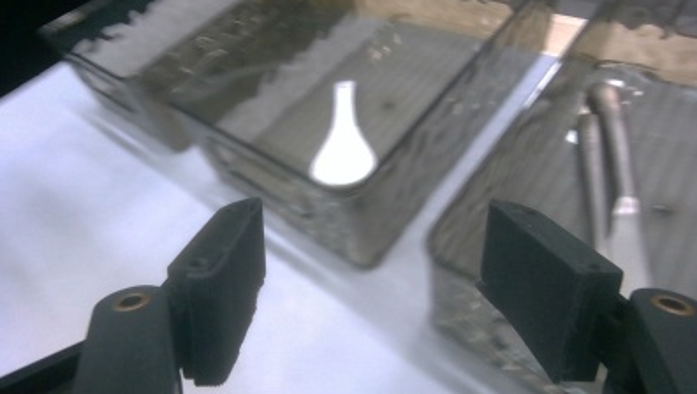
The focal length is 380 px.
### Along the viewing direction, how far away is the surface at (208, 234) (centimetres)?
Roughly 7.9 centimetres

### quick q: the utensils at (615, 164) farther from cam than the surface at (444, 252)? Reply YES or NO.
YES

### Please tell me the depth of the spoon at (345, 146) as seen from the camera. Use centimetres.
Roughly 27.1 centimetres

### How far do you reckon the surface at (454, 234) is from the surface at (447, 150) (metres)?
Roughly 0.084 metres

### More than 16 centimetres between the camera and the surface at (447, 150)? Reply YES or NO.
YES

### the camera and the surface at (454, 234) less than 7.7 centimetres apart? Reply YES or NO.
NO

